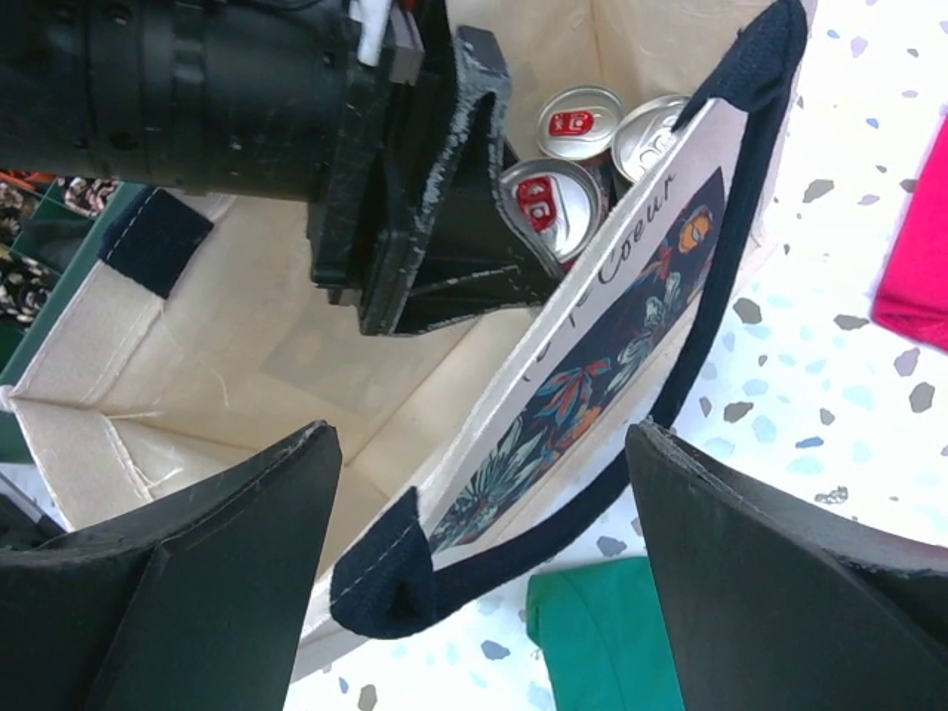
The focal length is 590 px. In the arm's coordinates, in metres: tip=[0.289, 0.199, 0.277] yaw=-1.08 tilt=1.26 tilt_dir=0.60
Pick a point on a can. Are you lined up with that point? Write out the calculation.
Can: at (553, 202)
Where the gripper would land if lowered vertically: (566, 499)
Gap right in the picture: about 0.011 m (measured parallel to the ground, though from here the point appears left of the landing spot)
Gap up in the picture: about 0.108 m
Picture right, in the arm's axes = (cos(yaw), sin(yaw)) = (cos(-1.08), sin(-1.08)) = (0.471, -0.882)
Picture up, in the arm's axes = (-sin(yaw), cos(yaw)) = (0.882, 0.471)
Move = gap right * picture right + gap up * picture up = 0.011 * (0.471, -0.882) + 0.108 * (0.882, 0.471) = (0.100, 0.041) m
New position = tip + move = (0.289, 0.199) + (0.100, 0.041) = (0.389, 0.240) m
Length of the move = sqrt(0.100^2 + 0.041^2) = 0.108 m
Lined up (within 0.02 m)? 0.108 >= 0.02, so no
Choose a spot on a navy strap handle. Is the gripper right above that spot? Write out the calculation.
Navy strap handle: at (593, 504)
Where the gripper would land if lowered vertically: (566, 499)
Gap right in the picture: about 0.011 m
Gap up in the picture: about -0.003 m
Picture right, in the arm's axes = (cos(yaw), sin(yaw)) = (cos(-1.08), sin(-1.08)) = (0.471, -0.882)
Picture up, in the arm's axes = (-sin(yaw), cos(yaw)) = (0.882, 0.471)
Move = gap right * picture right + gap up * picture up = 0.011 * (0.471, -0.882) + (-0.003) * (0.882, 0.471) = (0.003, -0.011) m
New position = tip + move = (0.289, 0.199) + (0.003, -0.011) = (0.292, 0.188) m
Length of the move = sqrt(0.003^2 + (-0.011)^2) = 0.011 m
Lined up (within 0.02 m)? 0.011 < 0.02, so yes
